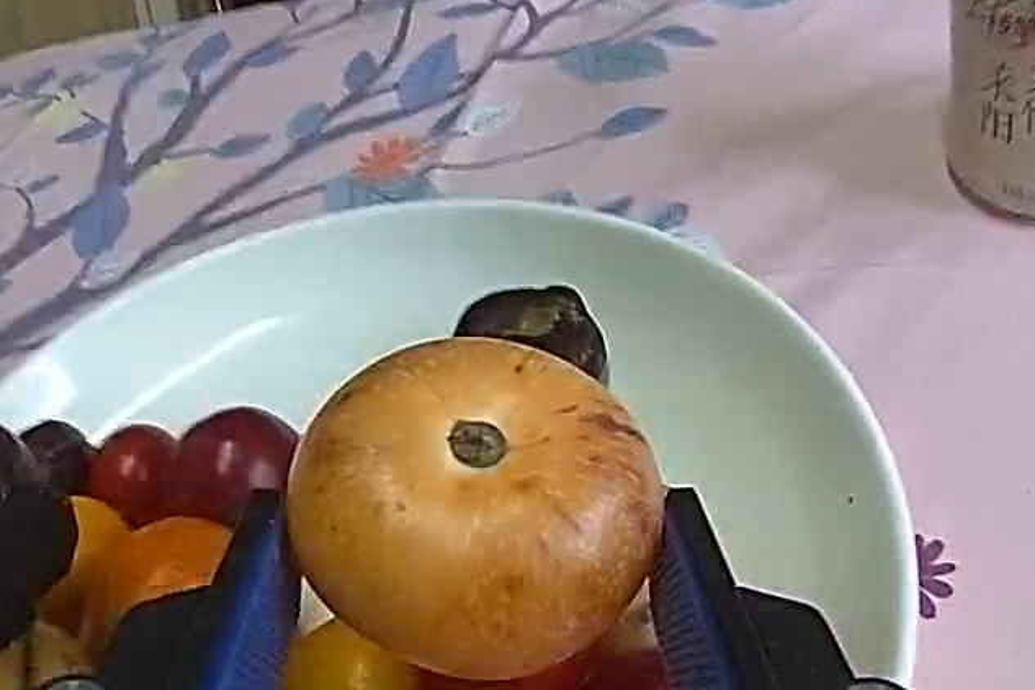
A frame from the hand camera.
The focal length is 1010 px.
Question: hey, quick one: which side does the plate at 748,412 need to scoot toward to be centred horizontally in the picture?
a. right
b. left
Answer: b

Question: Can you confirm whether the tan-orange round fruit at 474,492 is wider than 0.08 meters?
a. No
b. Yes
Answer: a

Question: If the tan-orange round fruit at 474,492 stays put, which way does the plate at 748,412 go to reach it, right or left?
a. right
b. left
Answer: b

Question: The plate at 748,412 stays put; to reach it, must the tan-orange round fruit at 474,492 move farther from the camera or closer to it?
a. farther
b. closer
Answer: a

